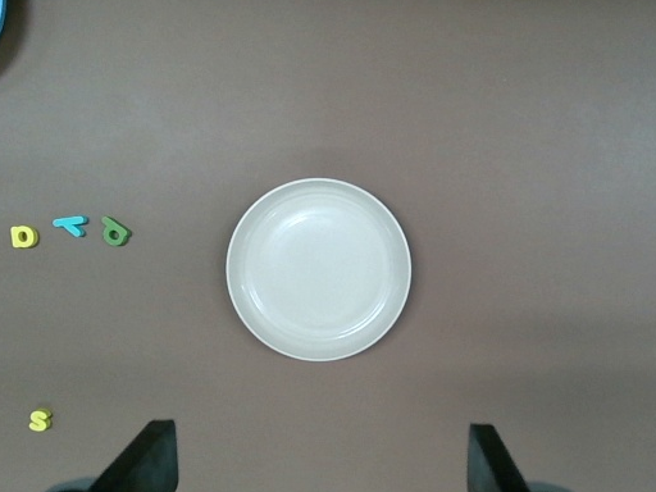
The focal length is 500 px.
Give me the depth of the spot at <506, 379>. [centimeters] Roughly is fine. 55
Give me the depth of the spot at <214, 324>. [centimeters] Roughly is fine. 57
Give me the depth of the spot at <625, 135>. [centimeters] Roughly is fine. 52
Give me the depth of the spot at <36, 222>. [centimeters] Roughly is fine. 58
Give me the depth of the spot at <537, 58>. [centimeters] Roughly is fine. 52
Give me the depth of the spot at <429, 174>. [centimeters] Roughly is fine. 54
